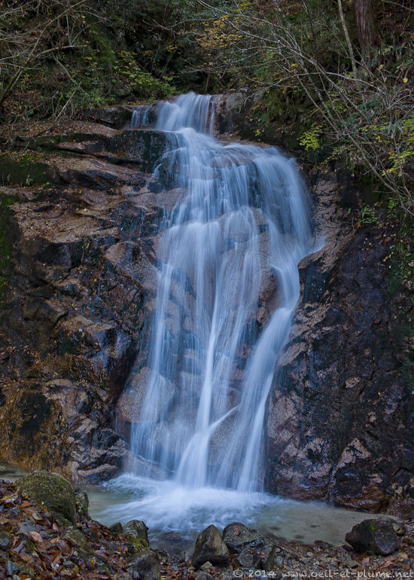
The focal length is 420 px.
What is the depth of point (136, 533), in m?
4.387
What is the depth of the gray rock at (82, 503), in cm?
423.0
